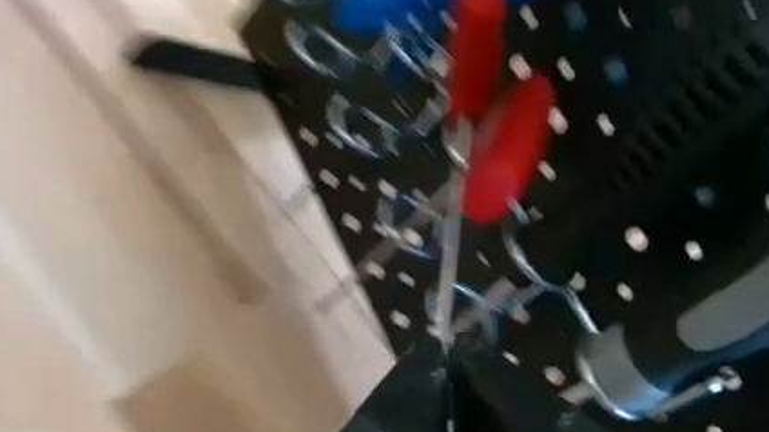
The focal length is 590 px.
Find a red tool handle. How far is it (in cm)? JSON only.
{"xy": [512, 142], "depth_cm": 16.1}
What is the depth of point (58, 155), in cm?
23.0
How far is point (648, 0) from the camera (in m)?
0.194
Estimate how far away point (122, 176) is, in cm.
24.5
